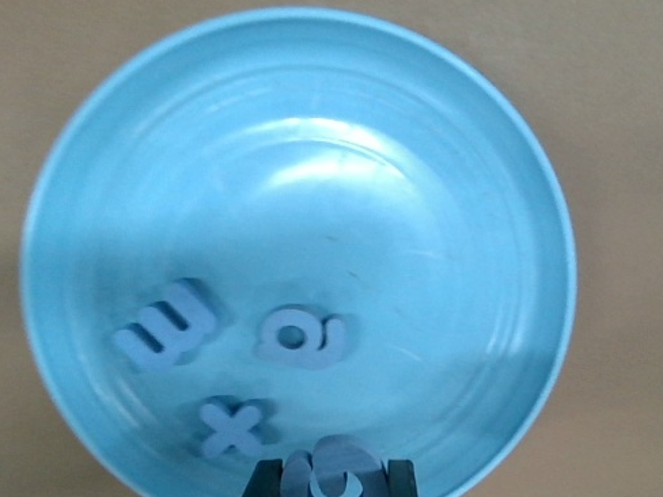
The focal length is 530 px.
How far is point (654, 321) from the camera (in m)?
0.228
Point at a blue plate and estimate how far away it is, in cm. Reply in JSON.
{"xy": [306, 160], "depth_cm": 19.8}
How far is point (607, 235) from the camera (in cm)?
21.7
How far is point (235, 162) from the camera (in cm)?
19.5
